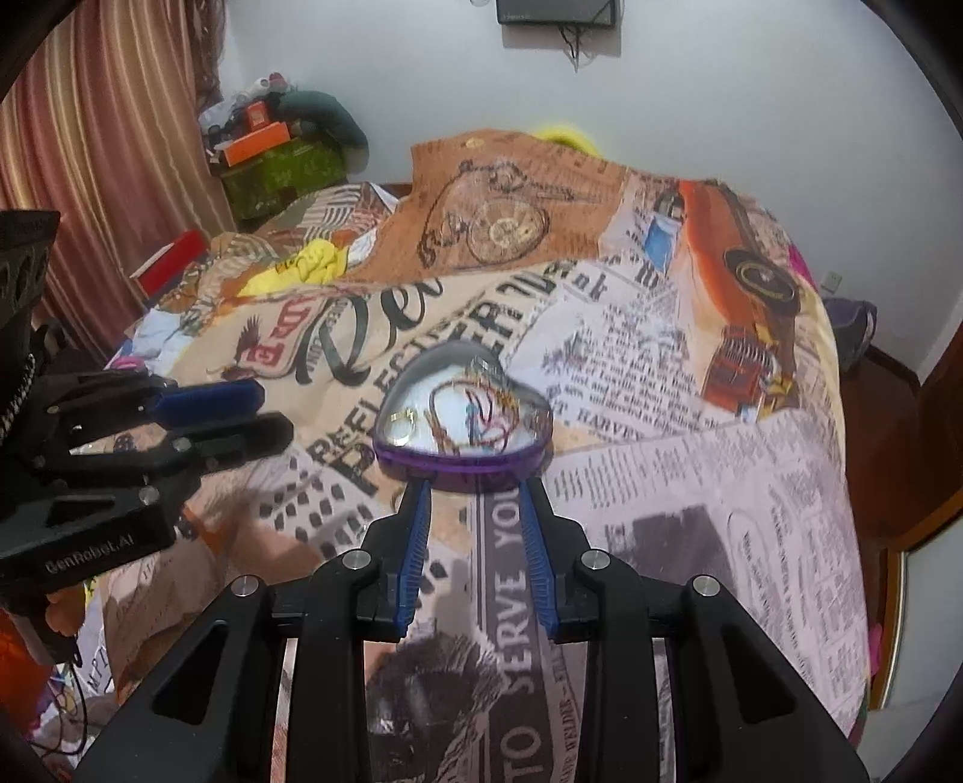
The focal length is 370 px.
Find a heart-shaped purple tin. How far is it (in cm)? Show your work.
Location: (456, 422)
Edge pixels: (385, 397), (550, 439)
Apparent span = sqrt((550 - 385)**2 + (439 - 397)**2) = 170 px
Physical span ~ 9.8 cm
Depth = focal length * physical span / apparent span = 370 * 9.8 / 170 = 21.3 cm
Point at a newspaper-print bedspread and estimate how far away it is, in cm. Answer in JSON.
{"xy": [650, 303], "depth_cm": 35.2}
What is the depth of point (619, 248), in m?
0.416
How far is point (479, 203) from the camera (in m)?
0.536
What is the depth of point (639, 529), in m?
0.180
